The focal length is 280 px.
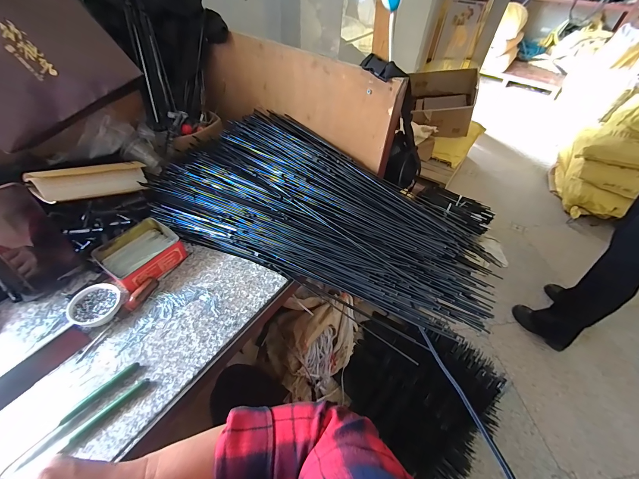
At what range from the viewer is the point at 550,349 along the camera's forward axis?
1.289 meters

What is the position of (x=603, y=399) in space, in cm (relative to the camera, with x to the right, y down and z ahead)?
(116.9, 66.0, 116.8)

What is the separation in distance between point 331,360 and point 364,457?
2.434 feet

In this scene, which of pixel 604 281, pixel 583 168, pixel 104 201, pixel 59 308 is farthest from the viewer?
pixel 583 168

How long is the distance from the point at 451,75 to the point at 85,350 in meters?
2.529

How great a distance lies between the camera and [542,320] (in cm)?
133.4

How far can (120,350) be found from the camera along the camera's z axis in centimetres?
44.1

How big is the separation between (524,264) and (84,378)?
189.6cm

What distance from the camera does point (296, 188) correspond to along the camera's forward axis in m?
0.561

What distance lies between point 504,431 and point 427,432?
0.380 meters

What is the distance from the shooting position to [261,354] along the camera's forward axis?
1.098 m

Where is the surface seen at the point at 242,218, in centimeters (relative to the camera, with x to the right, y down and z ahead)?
(-14.9, -4.1, 55.2)

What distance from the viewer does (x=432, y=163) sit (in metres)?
2.171

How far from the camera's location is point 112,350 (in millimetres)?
441

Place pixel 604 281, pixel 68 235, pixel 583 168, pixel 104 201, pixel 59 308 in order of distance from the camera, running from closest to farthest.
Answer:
pixel 59 308 → pixel 68 235 → pixel 104 201 → pixel 604 281 → pixel 583 168

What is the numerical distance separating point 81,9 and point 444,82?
2196 mm

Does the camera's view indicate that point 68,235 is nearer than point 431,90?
Yes

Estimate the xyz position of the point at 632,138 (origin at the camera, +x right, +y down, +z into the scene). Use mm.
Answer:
(1816, -584, 1645)

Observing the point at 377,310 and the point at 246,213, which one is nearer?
the point at 246,213

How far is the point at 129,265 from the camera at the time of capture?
21.43 inches

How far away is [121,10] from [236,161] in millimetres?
431

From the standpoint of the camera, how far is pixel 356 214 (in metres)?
0.516

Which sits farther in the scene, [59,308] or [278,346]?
[278,346]
